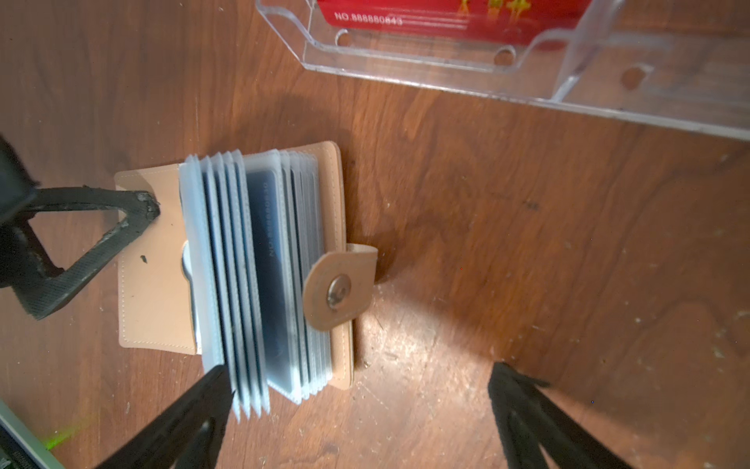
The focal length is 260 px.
If the gripper pulled the red VIP card located at (x=509, y=22) sideways toward itself, which way would the red VIP card located at (x=509, y=22) slide, left or right, from the camera's view?
Answer: left
Compared with panning right, does panning the camera left carry less or more chance of the red VIP card located at (x=509, y=22) blocking the middle of the view?
Answer: less
If the robot turns its camera a little to the right, does the beige card holder located at (x=154, y=315) move toward the middle of the view?
Answer: no
